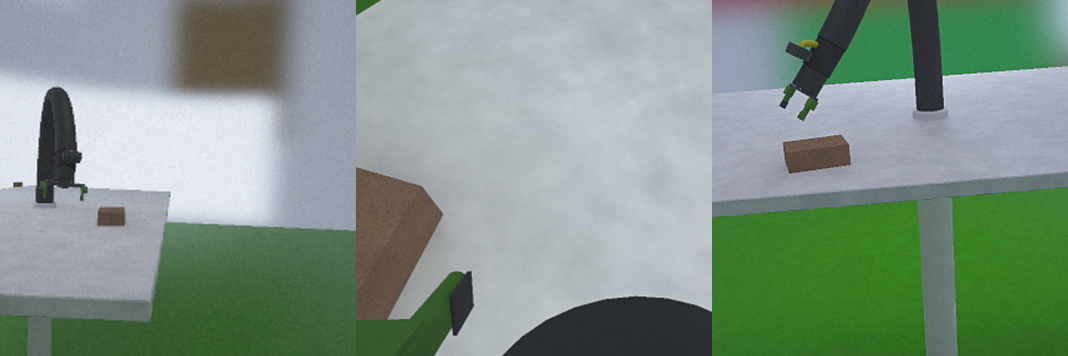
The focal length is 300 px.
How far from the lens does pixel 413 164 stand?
0.23m

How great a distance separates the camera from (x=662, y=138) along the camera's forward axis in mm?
233

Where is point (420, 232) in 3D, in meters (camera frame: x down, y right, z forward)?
(0.032, -0.064, 0.186)

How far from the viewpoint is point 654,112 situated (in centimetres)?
24.7

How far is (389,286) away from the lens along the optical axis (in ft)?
0.56

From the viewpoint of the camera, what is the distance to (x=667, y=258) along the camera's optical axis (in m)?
0.19

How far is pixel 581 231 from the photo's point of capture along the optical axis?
0.20 m

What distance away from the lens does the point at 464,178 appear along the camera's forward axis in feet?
0.73

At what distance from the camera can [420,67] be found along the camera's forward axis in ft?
0.91

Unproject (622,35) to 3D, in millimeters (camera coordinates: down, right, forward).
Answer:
(-150, 94, 298)

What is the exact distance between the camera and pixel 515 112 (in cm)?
25.0
